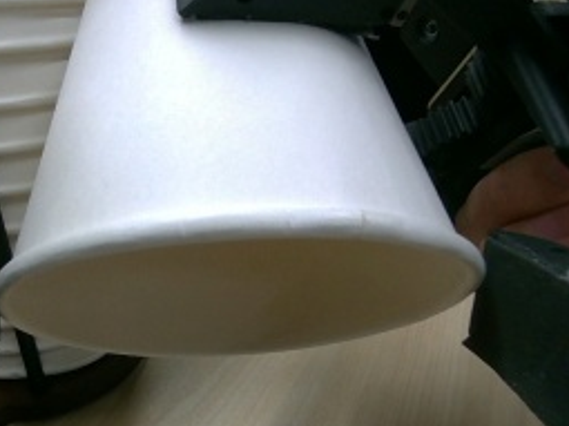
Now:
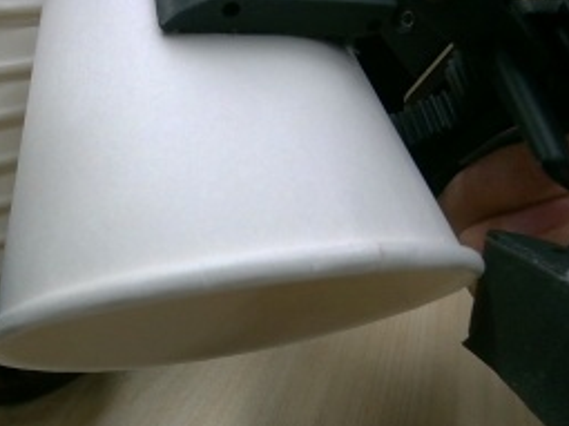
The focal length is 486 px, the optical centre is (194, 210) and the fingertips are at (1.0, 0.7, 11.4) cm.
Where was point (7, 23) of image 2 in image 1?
[43, 58]
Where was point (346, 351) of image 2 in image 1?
[374, 380]
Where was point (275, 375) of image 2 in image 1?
[300, 402]
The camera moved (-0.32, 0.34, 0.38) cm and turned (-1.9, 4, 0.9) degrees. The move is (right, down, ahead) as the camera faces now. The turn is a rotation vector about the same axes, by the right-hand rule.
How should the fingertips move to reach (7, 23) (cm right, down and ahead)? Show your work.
In image 1: (43, 58)
Lens distortion: small
Without the rotation = (43, 58) rotated by (1.9, -4, -0.9) degrees = (0, 39)
Parallax in y = 39 - 23 = 16 px
Pixels from centre = 39 - 210 = -171 px
Depth = (focal length · move down - pixels from centre · move ahead) / parallax = (486 · 0.34 - (-171) · 0.38) / 16 = (165.24 - (-64.98)) / 16 = 230.22 / 16 = 14.4 cm
Right of the camera = (x - centre x) · depth / focal length = (7 - 194) · 14.4 / 486 = -5.5 cm
Down from the camera = (y - centre y) · depth / focal length = (23 - 210) · 14.4 / 486 = -5.5 cm
From the fingertips = (right, down, depth) - fingertips = (-5.5, -5.5, 14.4) - (1.0, 0.7, 11.4) = (-6.5, -6.2, 3.0) cm
Between the fingers? no
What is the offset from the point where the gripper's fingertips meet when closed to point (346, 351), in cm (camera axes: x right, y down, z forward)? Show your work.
In image 1: (374, 380)
Lens distortion: small
Without the rotation = (374, 380) rotated by (1.9, -4, -0.9) degrees = (337, 356)
Parallax in x = 337 - 346 = -9 px, too small to triangulate
Depth ≈ 22.1 cm
Right of the camera = (x - centre x) · depth / focal length = (346 - 194) · 22.1 / 486 = 6.9 cm
Down from the camera = (y - centre y) · depth / focal length = (351 - 210) · 22.1 / 486 = 6.4 cm
From the fingertips = (right, down, depth) - fingertips = (6.9, 6.4, 22.1) - (1.0, 0.7, 11.4) = (5.9, 5.7, 10.7) cm
Between the fingers? no
